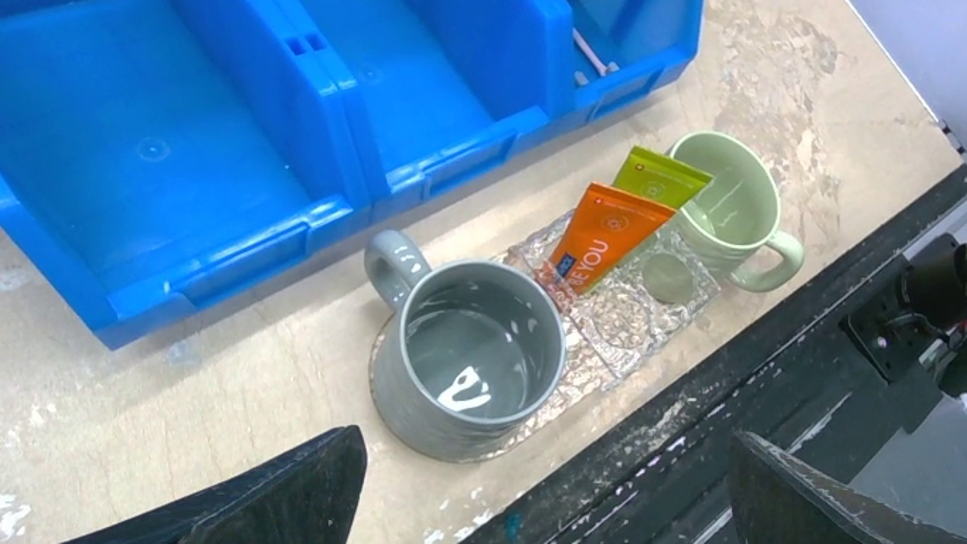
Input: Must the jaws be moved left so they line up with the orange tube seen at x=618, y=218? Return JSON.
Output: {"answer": false}
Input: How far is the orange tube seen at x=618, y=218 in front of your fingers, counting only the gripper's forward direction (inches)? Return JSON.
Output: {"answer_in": 6.8}
